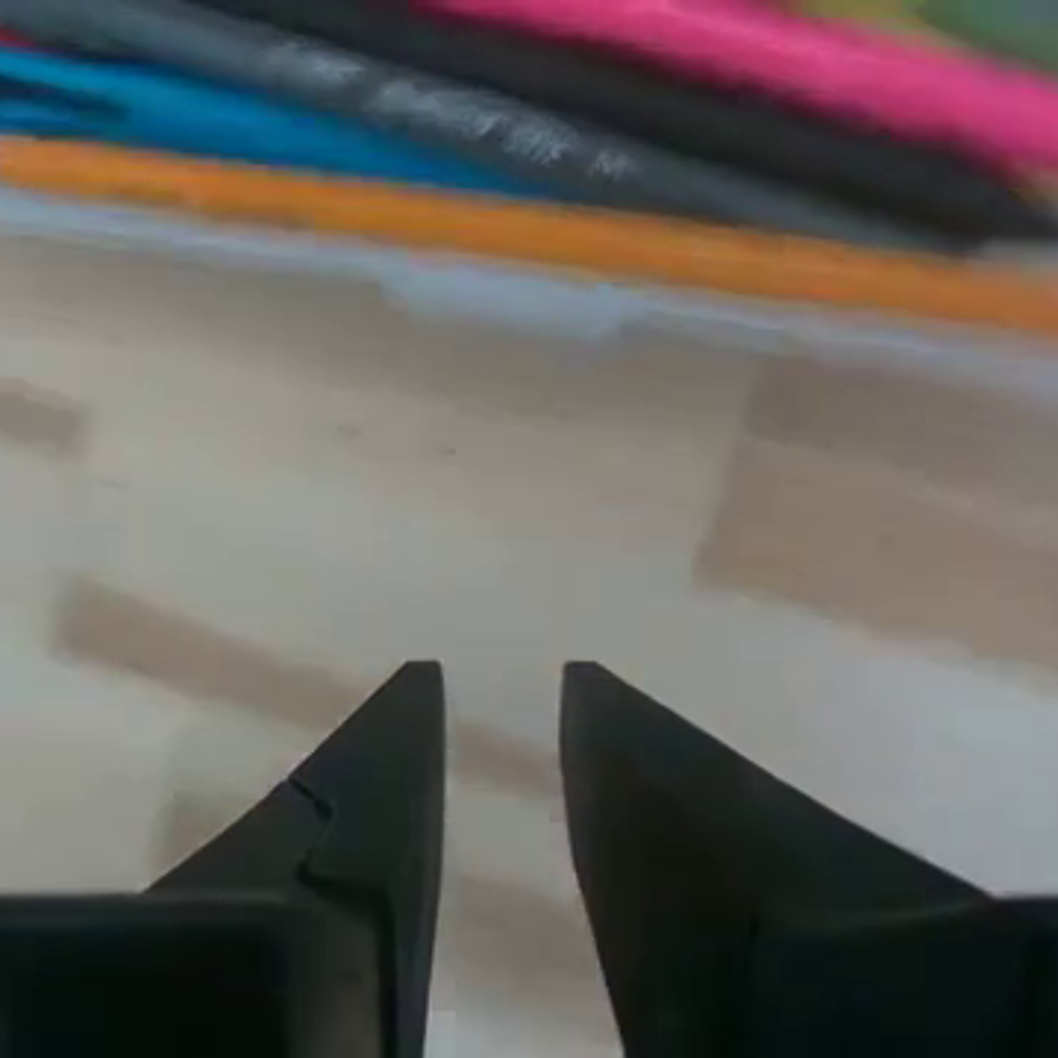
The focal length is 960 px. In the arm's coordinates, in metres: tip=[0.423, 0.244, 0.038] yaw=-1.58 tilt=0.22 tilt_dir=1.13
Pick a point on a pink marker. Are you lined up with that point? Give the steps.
Pink marker: pixel (1027, 119)
Going straight down, the gripper lands at: (534, 577)
Offset right in the image ≈ 0.054 m
Offset up in the image ≈ 0.064 m
Image right, in the arm's axes = (cos(yaw), sin(yaw)) = (cos(-1.58), sin(-1.58)) = (-0.009, -1.000)
Image up, in the arm's axes = (-sin(yaw), cos(yaw)) = (1.000, -0.009)
Move = offset right × image right + offset up × image up = 0.054 × (-0.009, -1.000) + 0.064 × (1.000, -0.009) = (0.064, -0.055) m
Target = tip + move = (0.423, 0.244) + (0.064, -0.055) = (0.487, 0.189) m
Distance to move = √(0.064² + (-0.055)²) = 0.084 m
Lined up (within 0.02 m)? 0.084 ≥ 0.02, so no
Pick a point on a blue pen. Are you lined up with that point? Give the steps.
Blue pen: pixel (130, 104)
Going straight down, the gripper lands at: (534, 577)
Offset right in the image ≈ -0.053 m
Offset up in the image ≈ 0.068 m
Image right, in the arm's axes = (cos(yaw), sin(yaw)) = (cos(-1.58), sin(-1.58)) = (-0.009, -1.000)
Image up, in the arm's axes = (-sin(yaw), cos(yaw)) = (1.000, -0.009)
Move = offset right × image right + offset up × image up = -0.053 × (-0.009, -1.000) + 0.068 × (1.000, -0.009) = (0.068, 0.052) m
Target = tip + move = (0.423, 0.244) + (0.068, 0.052) = (0.491, 0.296) m
Distance to move = √(0.068² + 0.052²) = 0.086 m
Lined up (within 0.02 m)? 0.086 ≥ 0.02, so no
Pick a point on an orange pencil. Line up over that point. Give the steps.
Orange pencil: pixel (595, 251)
Going straight down, the gripper lands at: (534, 577)
Offset right in the image ≈ 0.008 m
Offset up in the image ≈ 0.049 m
Image right, in the arm's axes = (cos(yaw), sin(yaw)) = (cos(-1.58), sin(-1.58)) = (-0.009, -1.000)
Image up, in the arm's axes = (-sin(yaw), cos(yaw)) = (1.000, -0.009)
Move = offset right × image right + offset up × image up = 0.008 × (-0.009, -1.000) + 0.049 × (1.000, -0.009) = (0.049, -0.008) m
Target = tip + move = (0.423, 0.244) + (0.049, -0.008) = (0.472, 0.236) m
Distance to move = √(0.049² + (-0.008)²) = 0.050 m
Already lined up (within 0.02 m)? 0.050 ≥ 0.02, so no
